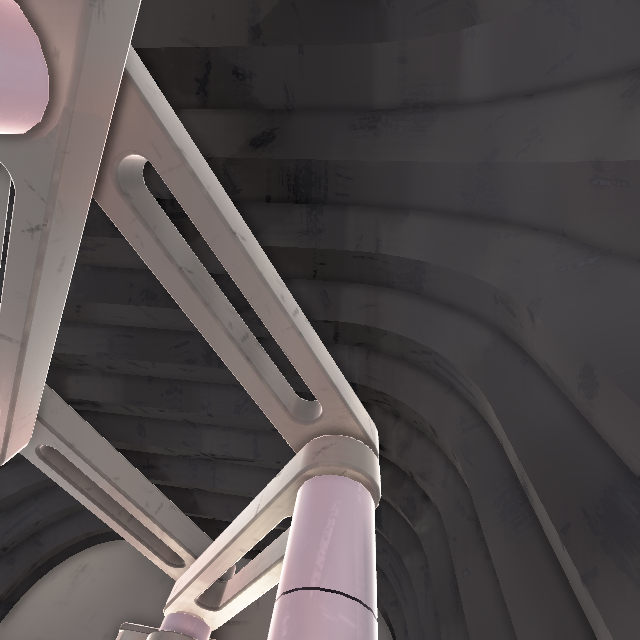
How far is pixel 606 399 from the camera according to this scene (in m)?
0.080

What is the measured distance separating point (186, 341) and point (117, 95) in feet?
0.510

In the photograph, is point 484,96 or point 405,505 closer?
point 484,96

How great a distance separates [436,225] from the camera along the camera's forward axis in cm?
16.4

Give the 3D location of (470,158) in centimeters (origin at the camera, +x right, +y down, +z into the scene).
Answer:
(6.5, -7.0, 13.6)

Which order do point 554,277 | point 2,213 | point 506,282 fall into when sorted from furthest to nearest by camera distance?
point 2,213
point 506,282
point 554,277

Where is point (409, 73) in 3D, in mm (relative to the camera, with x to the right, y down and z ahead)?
(41, -114, 145)

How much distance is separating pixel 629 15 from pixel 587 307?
0.079 meters

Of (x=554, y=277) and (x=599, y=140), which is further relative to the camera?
(x=554, y=277)

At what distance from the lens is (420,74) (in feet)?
0.470

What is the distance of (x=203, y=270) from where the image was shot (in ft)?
0.583

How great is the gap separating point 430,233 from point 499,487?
0.124 metres

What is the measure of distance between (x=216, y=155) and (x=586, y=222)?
169mm

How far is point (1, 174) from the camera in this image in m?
0.140

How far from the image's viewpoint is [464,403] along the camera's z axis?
0.175 m

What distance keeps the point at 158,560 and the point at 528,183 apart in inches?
15.90

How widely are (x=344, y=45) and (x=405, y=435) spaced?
0.750 feet

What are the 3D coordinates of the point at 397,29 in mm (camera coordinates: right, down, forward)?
(34, -128, 138)

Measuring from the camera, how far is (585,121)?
9.7cm

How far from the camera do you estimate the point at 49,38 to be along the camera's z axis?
0.101 meters

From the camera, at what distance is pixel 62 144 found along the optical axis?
0.116m

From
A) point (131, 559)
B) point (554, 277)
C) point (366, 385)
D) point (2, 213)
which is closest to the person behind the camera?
point (554, 277)
